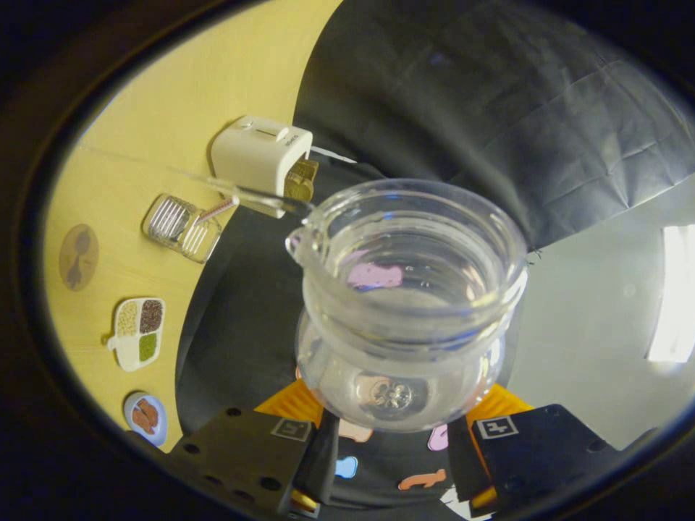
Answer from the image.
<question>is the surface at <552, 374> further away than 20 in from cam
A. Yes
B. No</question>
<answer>A.</answer>
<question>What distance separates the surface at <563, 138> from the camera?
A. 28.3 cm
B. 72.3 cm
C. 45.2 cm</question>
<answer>C.</answer>
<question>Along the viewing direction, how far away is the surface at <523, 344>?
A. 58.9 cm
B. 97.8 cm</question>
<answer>B.</answer>
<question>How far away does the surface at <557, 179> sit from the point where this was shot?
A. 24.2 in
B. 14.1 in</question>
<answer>A.</answer>
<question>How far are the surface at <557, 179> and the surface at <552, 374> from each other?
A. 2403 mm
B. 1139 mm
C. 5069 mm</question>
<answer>B.</answer>
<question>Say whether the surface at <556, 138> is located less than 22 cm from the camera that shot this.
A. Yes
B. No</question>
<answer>B.</answer>
